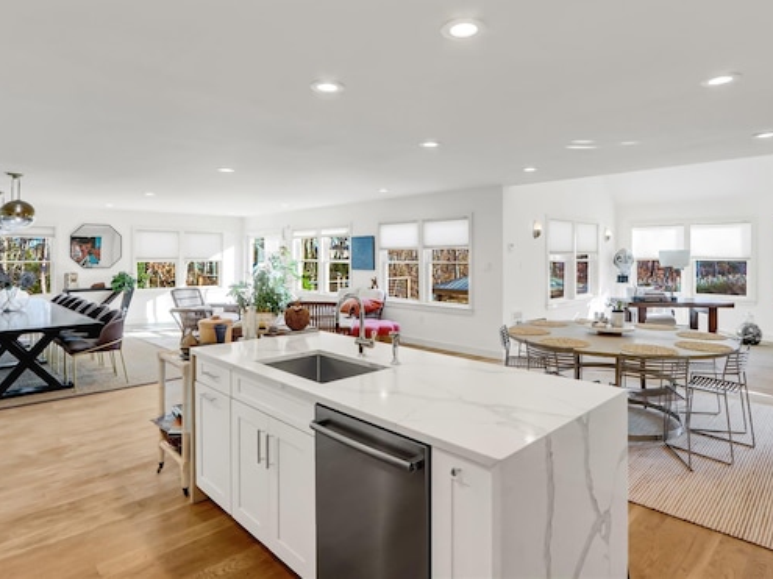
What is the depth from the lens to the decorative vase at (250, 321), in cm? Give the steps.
Edge pixels: (249, 306), (250, 339)
Physical span parallel to the image plane ≈ 21.4 cm
Span in pixels = √((250 - 249)² + (339 - 306)²) = 33 px
Focal length ≈ 480 px
Depth = focal length × physical span / span in pixels = 480 × 21.4 / 33 = 311.3 cm
